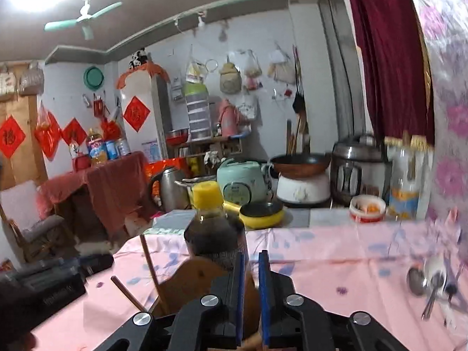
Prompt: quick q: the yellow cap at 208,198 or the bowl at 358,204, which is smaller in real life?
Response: the yellow cap

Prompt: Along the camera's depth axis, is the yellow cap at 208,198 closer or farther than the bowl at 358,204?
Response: closer

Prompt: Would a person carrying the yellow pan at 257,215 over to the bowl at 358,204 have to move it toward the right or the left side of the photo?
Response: right

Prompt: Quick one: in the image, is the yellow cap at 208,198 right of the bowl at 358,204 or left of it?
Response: left

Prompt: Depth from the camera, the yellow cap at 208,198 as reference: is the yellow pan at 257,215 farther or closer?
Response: farther

